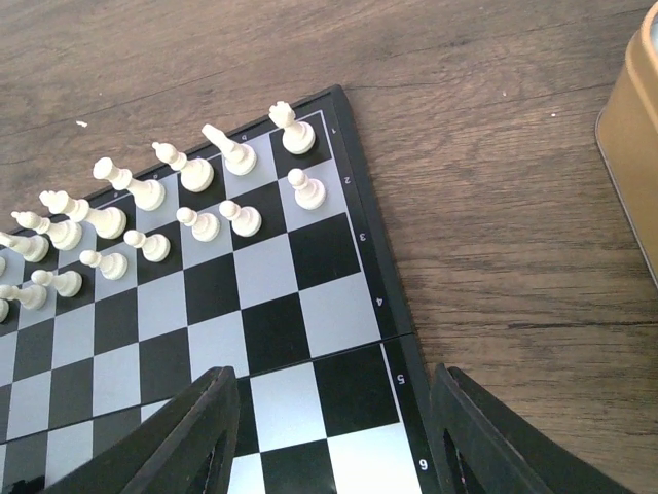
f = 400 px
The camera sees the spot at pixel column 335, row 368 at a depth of 17 cm.
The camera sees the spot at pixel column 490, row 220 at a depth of 19 cm.
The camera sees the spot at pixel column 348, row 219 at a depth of 19 cm.
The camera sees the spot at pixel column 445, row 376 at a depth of 9 cm.
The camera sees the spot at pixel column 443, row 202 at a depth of 20 cm.
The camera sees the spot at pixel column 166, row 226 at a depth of 23 cm.
